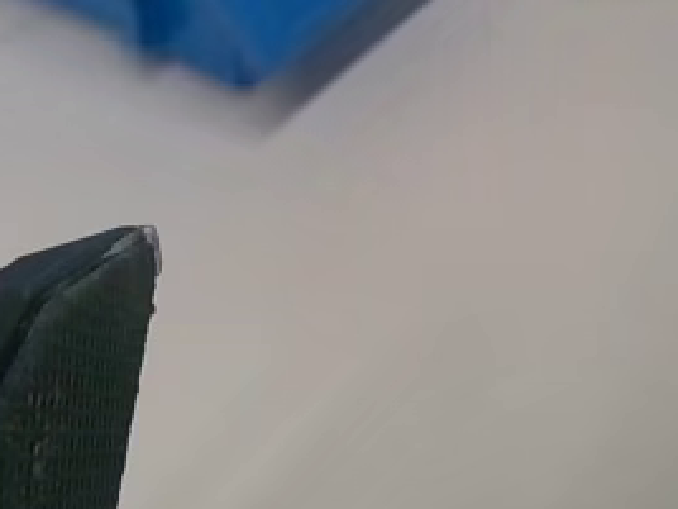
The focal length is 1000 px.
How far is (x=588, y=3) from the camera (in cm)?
30.4

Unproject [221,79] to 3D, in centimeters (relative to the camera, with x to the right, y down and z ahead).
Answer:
(-3.4, -5.1, 29.2)

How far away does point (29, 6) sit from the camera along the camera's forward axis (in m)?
0.33

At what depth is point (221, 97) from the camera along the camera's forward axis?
11.52 inches

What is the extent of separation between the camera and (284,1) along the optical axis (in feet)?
0.85

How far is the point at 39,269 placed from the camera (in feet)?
0.28

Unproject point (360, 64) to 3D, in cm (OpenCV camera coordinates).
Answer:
(0.7, -5.7, 29.7)

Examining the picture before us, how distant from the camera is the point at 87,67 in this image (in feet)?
1.01

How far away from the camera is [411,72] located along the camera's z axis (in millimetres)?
293

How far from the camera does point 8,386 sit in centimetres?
7.1

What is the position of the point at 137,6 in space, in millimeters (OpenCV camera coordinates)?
(-56, -70, 280)

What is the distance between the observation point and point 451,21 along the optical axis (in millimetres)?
306
